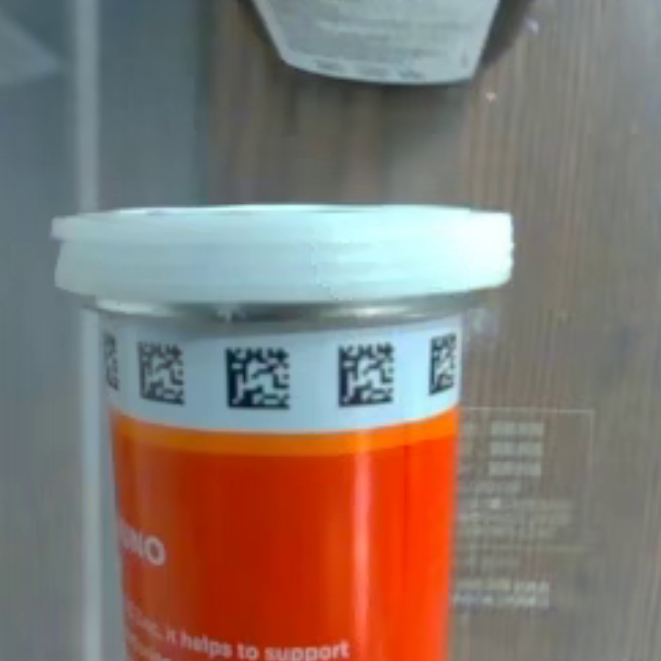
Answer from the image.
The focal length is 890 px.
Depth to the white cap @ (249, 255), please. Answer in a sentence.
The camera is 2.4 in from the white cap @ (249, 255).
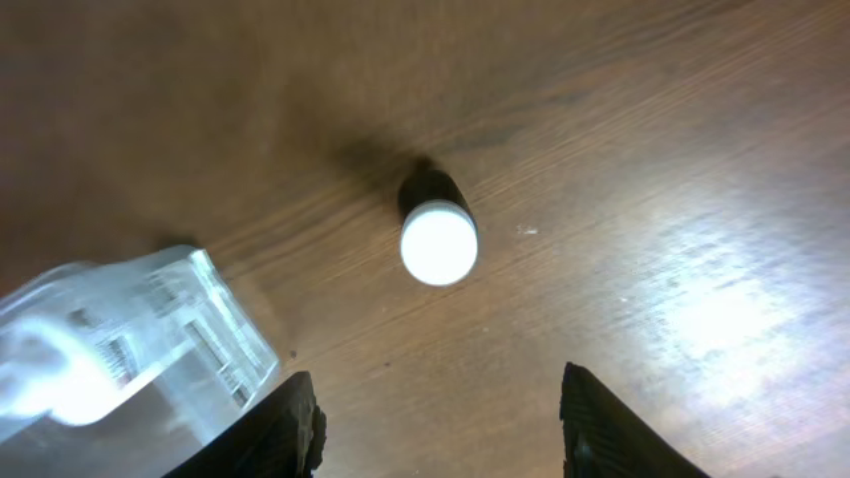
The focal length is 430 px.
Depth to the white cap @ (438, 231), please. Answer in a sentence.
The camera is 6.5 in from the white cap @ (438, 231).
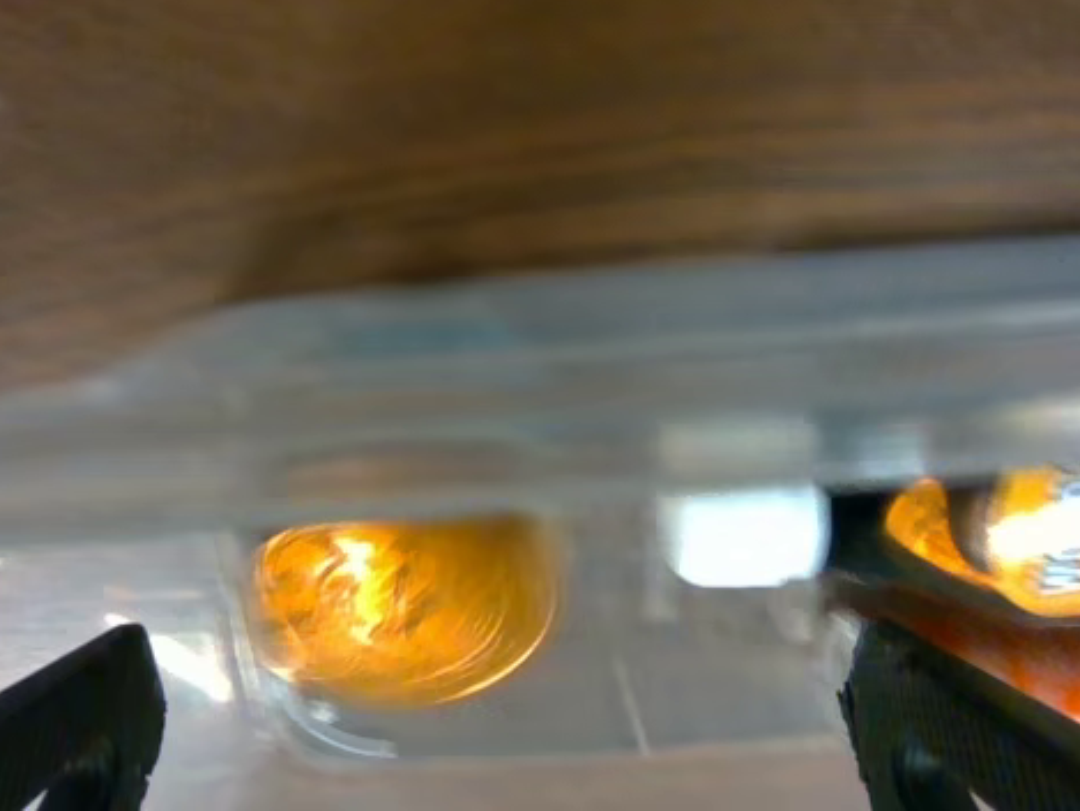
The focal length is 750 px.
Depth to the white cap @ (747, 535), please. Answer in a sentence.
The camera is 4.8 in from the white cap @ (747, 535).
